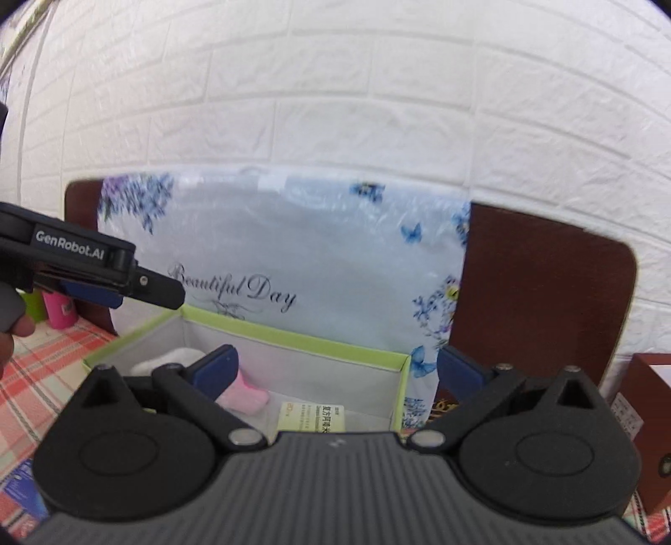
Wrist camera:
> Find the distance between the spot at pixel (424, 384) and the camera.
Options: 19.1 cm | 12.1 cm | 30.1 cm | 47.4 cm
30.1 cm
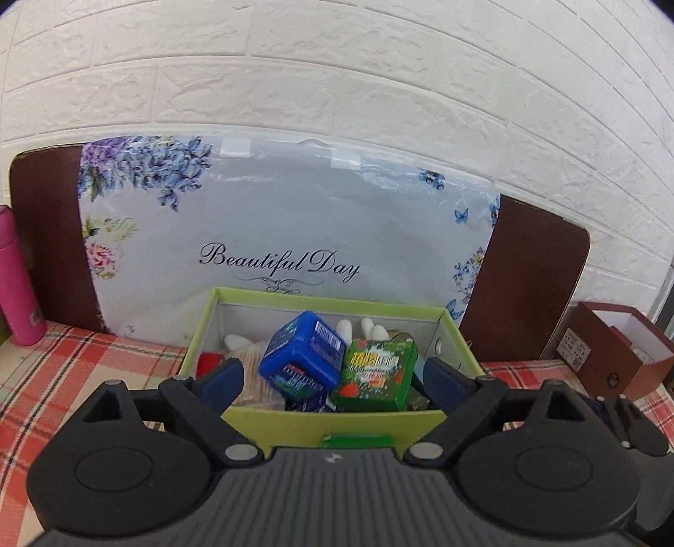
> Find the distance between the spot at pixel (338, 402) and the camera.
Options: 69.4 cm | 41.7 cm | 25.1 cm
25.1 cm
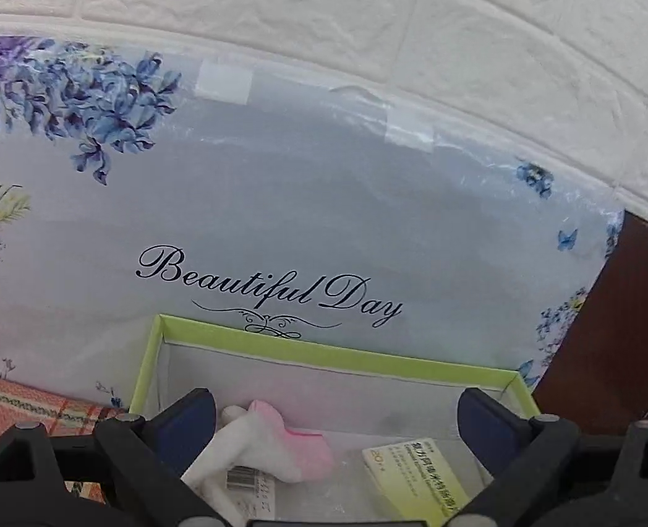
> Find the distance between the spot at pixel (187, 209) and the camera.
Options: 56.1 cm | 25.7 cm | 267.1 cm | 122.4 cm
25.7 cm
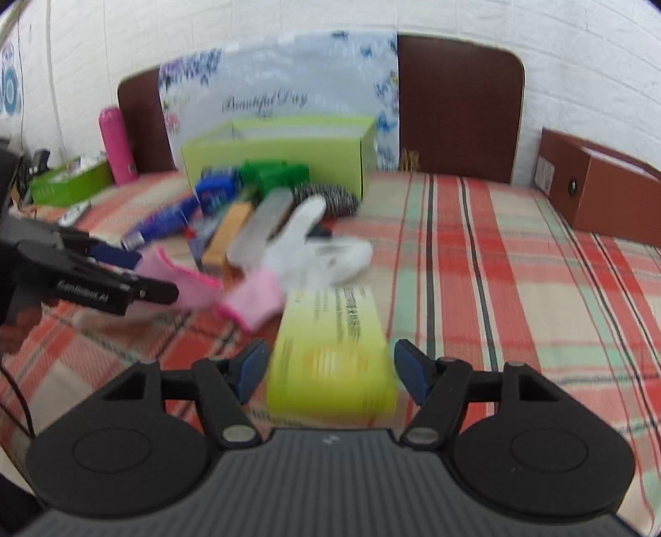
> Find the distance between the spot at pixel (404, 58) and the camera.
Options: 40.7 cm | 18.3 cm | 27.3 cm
40.7 cm
